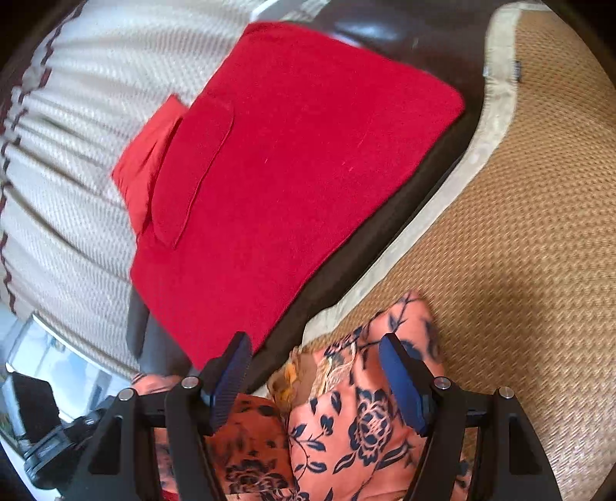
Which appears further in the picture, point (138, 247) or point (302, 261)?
point (138, 247)

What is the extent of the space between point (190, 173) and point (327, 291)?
40.9 centimetres

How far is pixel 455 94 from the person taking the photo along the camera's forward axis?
0.259 metres

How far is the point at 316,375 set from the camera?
0.313 meters

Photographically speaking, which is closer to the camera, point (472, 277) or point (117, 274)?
point (472, 277)

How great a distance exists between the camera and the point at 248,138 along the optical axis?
39.7 cm

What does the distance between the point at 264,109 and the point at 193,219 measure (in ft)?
0.944

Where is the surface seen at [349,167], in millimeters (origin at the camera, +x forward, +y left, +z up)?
(354, -63, 164)

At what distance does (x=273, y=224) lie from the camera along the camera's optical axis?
1.394 ft

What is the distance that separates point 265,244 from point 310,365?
0.232 meters

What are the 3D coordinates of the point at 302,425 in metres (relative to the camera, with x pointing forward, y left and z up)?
(0.259, 0.010, -0.197)

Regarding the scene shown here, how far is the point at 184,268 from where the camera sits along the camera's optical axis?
533 millimetres

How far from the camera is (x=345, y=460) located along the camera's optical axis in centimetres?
18.7

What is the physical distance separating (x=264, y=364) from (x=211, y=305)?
0.186 m

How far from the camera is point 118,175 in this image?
2.128 feet

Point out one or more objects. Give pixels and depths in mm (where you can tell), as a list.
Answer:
- dark leather sofa seat [388,238]: 371 mm
- pale ribbed throw [69,146]
- garment [366,427]: 187 mm
- large red cushion cover [292,162]: 381 mm

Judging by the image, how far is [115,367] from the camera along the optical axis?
0.999 meters

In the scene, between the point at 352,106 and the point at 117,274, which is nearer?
the point at 352,106
